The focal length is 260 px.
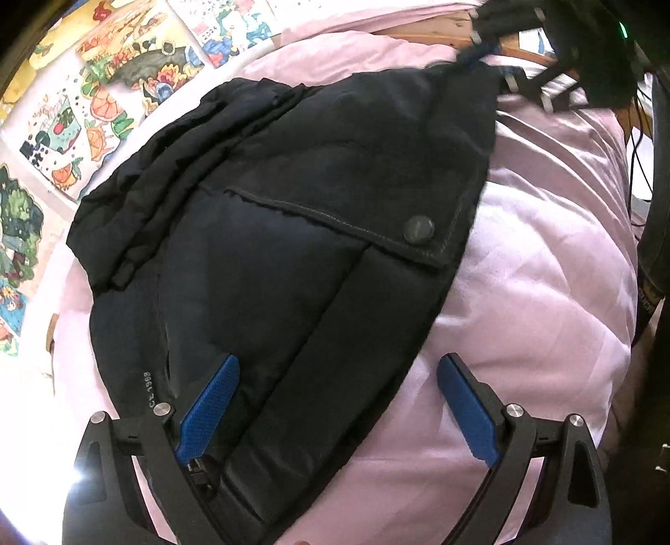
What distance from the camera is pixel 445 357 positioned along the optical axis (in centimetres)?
9.8

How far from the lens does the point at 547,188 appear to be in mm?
136

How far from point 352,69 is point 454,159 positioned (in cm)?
39.3

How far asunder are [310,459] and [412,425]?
0.045 m

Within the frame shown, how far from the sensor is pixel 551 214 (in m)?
0.124

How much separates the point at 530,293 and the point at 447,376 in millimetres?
66

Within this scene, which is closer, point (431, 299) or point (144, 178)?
point (431, 299)

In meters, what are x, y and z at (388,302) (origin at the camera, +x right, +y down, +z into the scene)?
(0.022, 0.008, 0.106)

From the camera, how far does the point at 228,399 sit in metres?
0.095

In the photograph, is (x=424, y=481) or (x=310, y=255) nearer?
(x=424, y=481)

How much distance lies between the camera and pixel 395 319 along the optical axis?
0.103 meters

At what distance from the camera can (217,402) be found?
0.283ft

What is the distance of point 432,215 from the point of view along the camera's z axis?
0.375ft

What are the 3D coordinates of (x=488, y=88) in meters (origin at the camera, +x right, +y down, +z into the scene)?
(0.115, -0.146, 0.125)

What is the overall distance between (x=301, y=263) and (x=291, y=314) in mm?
25

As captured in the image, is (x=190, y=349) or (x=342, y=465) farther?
(x=190, y=349)

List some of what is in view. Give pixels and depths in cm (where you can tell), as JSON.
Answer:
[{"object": "bedsheet", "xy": [545, 272], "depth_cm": 11.0}, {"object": "wall posters", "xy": [105, 100]}, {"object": "dark jacket", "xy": [293, 234], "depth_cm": 13.0}]

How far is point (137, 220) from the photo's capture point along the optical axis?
26.0 cm
